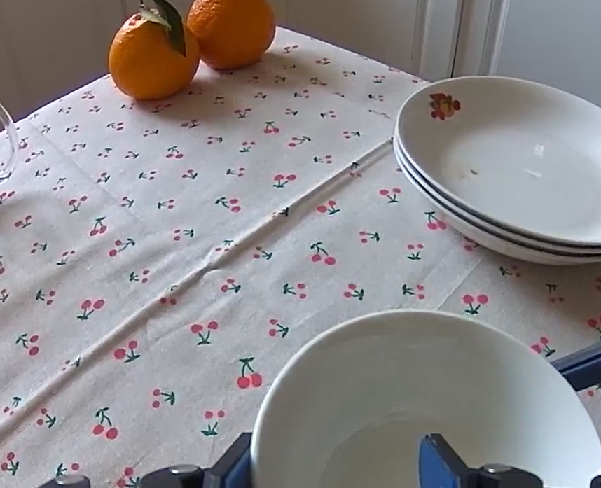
How far is pixel [224, 391] from where the picture was taken? Reply in plain English.
Estimated at 24.2 cm.
Would you say pixel [262, 381] lies more than 50 cm from where the camera is?
no
Determine whether pixel [246, 331] or pixel [347, 123] is closer to the camera. Reply in plain English.
Pixel [246, 331] is closer to the camera.
Does pixel [274, 119] fall at a range of less than 20 cm from the camera?
no
Which sits further from the lens, pixel [326, 470] or pixel [36, 28]? Reply in plain English.
Pixel [36, 28] is further.
